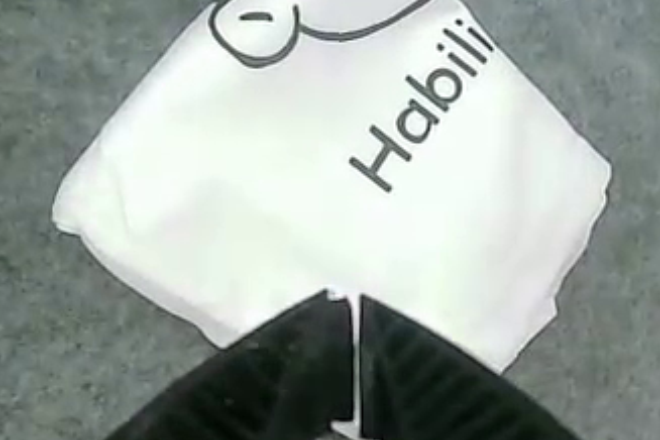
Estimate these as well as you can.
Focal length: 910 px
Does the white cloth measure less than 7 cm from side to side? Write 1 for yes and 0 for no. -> 0
